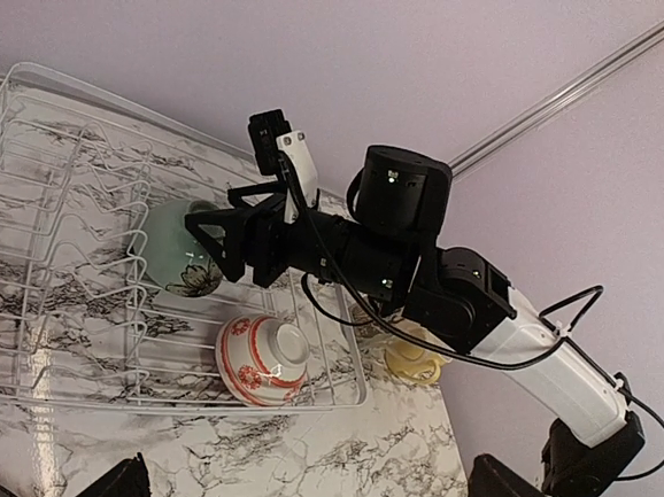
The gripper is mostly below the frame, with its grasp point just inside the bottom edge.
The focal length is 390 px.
How far in front of the tool tip does the dish rack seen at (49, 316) sit along the gripper's axis, ignoring sideways offset (meters)? Just the number. Answer: 0.205
Should the end effector go left or right so it's aligned with the dish rack? Answer: left
Is the small red-and-white patterned bowl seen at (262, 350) left or right of the gripper, and by how much (meters)? Just the number. Use signs: + is right. Answer: -0.043
camera to the small red-and-white patterned bowl distance pls
Use meters. Just the number. Answer: 0.384
